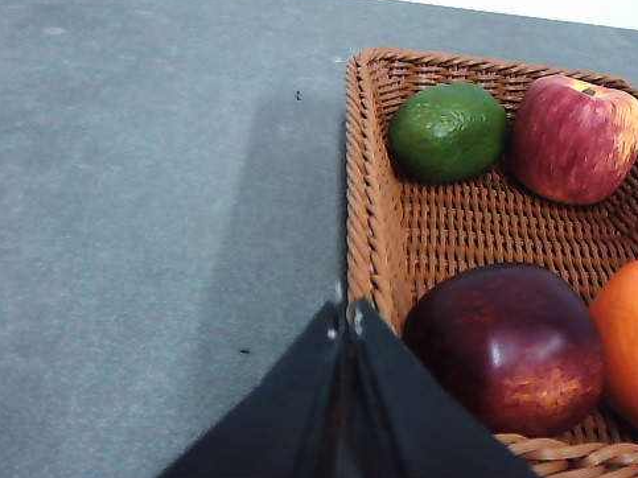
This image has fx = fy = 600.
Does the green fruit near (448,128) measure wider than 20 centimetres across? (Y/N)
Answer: N
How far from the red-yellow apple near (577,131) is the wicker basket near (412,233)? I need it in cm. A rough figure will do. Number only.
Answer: 11
